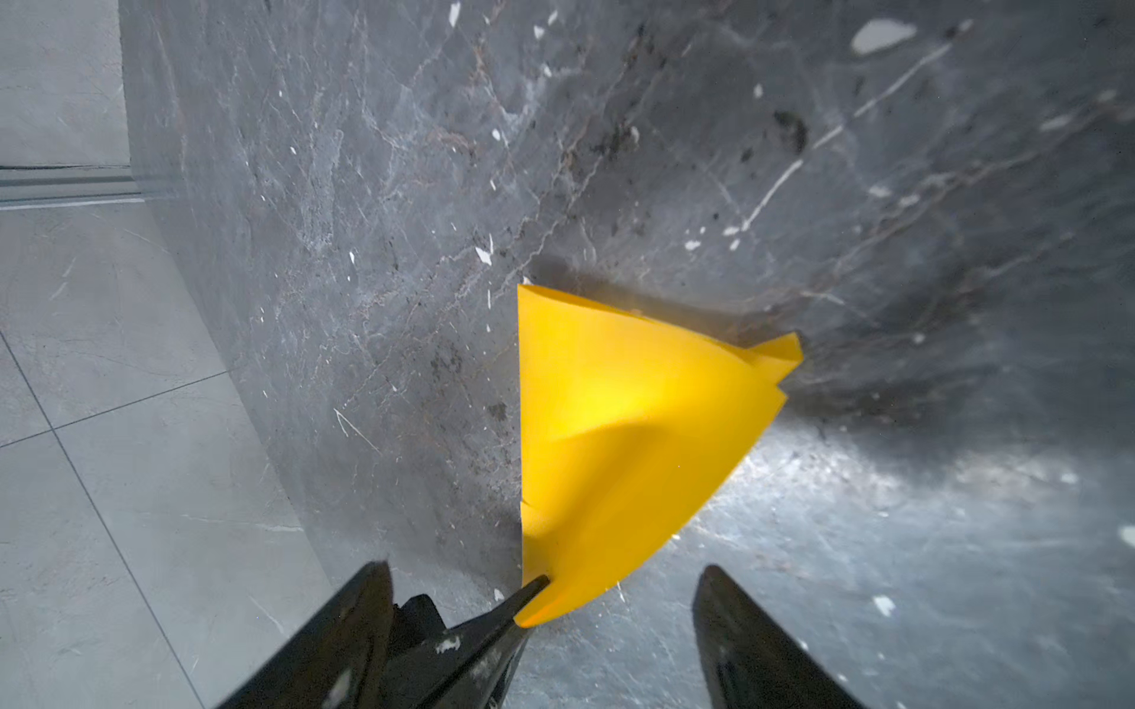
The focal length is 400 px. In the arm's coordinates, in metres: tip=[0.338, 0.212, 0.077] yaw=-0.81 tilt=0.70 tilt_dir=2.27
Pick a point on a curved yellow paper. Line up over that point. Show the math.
Curved yellow paper: at (648, 405)
Spot straight below the gripper: (651, 451)
Error right in the picture ≈ -0.003 m
Error up in the picture ≈ 0.016 m
Picture right, in the arm's axes = (cos(yaw), sin(yaw)) = (cos(-0.81), sin(-0.81)) = (0.689, -0.724)
Picture up, in the arm's axes = (-sin(yaw), cos(yaw)) = (0.724, 0.689)
Move = error right × picture right + error up × picture up = -0.003 × (0.689, -0.724) + 0.016 × (0.724, 0.689) = (0.010, 0.013) m
New position = tip + move = (0.338, 0.212) + (0.010, 0.013) = (0.348, 0.225) m
Length of the move = √(0.010² + 0.013²) = 0.016 m
Lined up already (within 0.02 m)? 0.016 < 0.02, so yes
